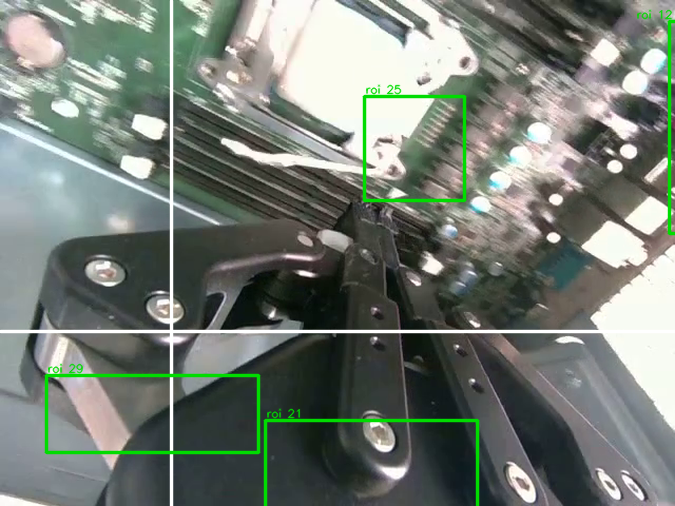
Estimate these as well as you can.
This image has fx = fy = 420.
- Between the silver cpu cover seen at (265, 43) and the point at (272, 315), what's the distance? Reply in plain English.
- The actual distance between the silver cpu cover seen at (265, 43) and the point at (272, 315) is close to 0.117 m.
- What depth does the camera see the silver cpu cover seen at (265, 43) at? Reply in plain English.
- The picture puts the silver cpu cover seen at (265, 43) at a depth of 0.168 m.
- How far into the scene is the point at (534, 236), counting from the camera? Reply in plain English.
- In this image, the depth of the point at (534, 236) is roughly 0.223 m.
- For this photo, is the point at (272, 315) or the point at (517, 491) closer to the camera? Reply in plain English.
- Comparing the point at (272, 315) with the point at (517, 491), the nearer to the camera is the point at (517, 491).
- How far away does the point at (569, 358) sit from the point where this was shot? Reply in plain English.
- The distance from the camera to the point at (569, 358) is 0.194 m.
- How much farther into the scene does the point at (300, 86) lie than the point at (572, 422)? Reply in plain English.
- From the camera, the point at (300, 86) is more distant than the point at (572, 422) by 0.086 m.
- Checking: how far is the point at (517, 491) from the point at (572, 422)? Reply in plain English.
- A straight line from the point at (517, 491) to the point at (572, 422) would be 0.036 m long.
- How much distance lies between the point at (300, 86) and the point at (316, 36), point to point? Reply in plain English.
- distance from the point at (300, 86) to the point at (316, 36) is roughly 0.021 m
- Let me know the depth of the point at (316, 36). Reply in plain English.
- The scene depth at the point at (316, 36) is 0.165 m.
